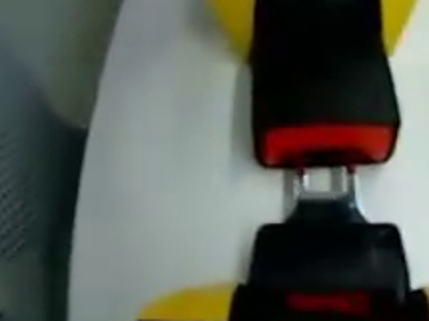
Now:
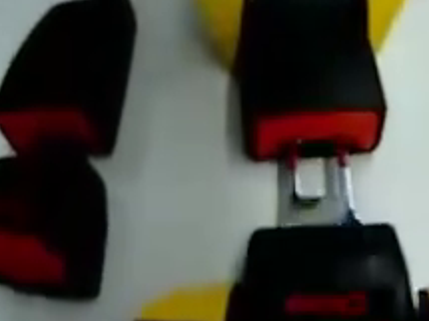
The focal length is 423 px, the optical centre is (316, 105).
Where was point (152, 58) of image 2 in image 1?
hidden
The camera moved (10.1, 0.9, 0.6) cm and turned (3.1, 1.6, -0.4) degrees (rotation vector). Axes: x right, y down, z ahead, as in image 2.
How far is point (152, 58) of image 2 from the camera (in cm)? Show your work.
Match in image 1: hidden, so can't triangulate
Depth ≈ 18.2 cm
